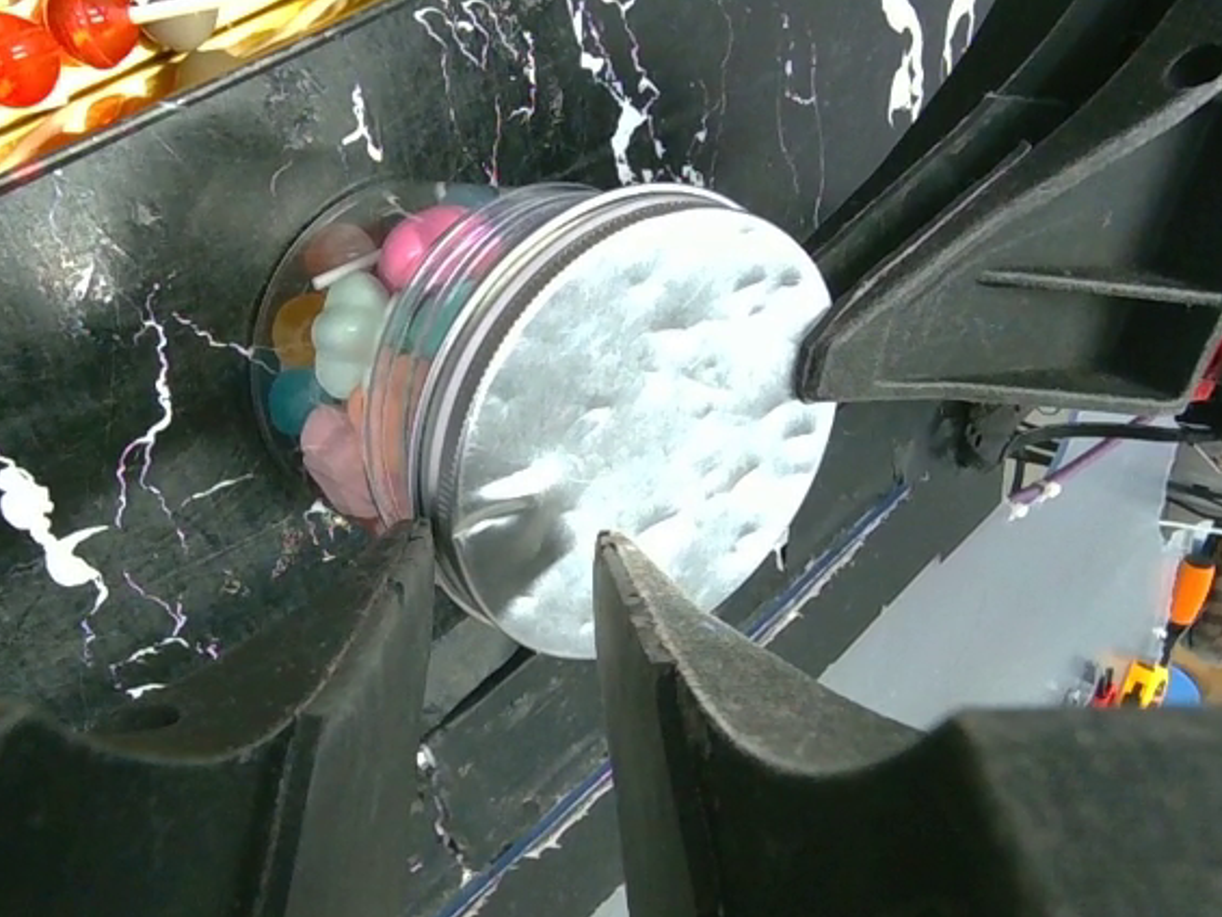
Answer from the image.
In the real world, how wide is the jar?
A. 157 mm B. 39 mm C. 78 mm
C
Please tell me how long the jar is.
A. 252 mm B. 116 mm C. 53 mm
B
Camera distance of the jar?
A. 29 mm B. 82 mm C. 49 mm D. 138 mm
D
